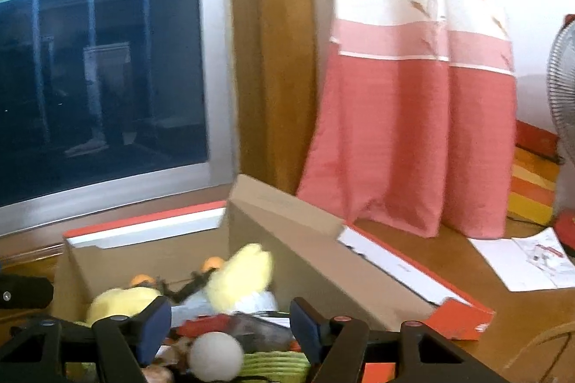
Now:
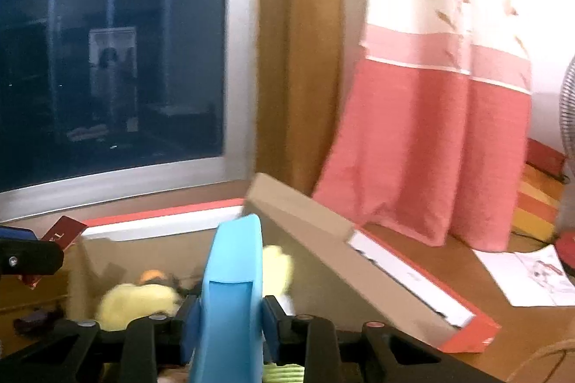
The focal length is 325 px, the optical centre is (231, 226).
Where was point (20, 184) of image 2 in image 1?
[19, 199]
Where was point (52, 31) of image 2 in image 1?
[38, 53]
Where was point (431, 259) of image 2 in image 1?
[425, 251]
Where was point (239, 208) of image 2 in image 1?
[222, 210]
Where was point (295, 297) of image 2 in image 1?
[276, 293]
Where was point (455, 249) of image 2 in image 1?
[450, 239]
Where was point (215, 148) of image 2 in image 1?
[200, 154]
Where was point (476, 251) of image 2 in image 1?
[471, 240]
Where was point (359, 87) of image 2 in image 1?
[333, 83]
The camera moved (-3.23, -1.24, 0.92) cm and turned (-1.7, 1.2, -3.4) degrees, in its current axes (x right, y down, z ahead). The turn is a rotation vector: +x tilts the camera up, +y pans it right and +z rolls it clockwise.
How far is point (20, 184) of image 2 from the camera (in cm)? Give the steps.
Same point in image 1: (19, 199)
Lens distortion: too large to triangulate
Depth by eye ~ 42.7 cm
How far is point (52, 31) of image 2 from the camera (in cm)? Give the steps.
Same point in image 1: (38, 53)
Lens distortion: too large to triangulate
Depth by eye ~ 35.9 cm
